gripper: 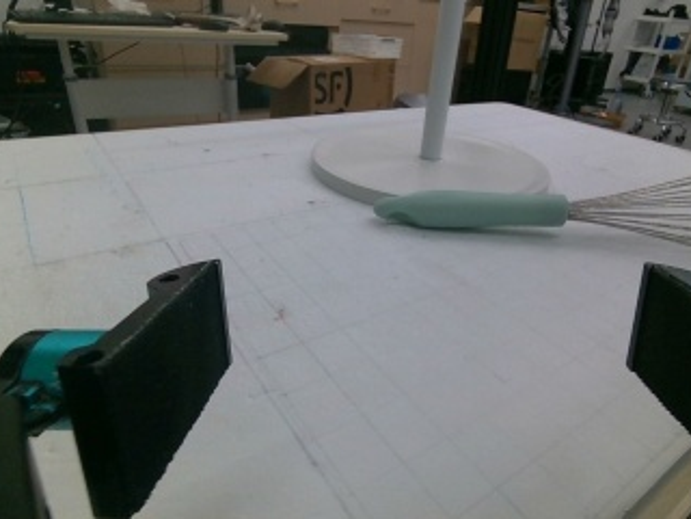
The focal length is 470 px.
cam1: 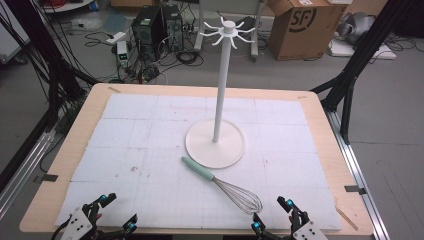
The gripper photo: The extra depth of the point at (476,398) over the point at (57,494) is 4.6 cm.
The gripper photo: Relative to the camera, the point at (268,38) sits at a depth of 165.4 cm.
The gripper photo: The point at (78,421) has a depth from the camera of 6.2 cm.
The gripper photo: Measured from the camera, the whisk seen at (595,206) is 34.1 cm away.
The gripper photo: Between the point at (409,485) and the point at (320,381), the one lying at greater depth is the point at (320,381).
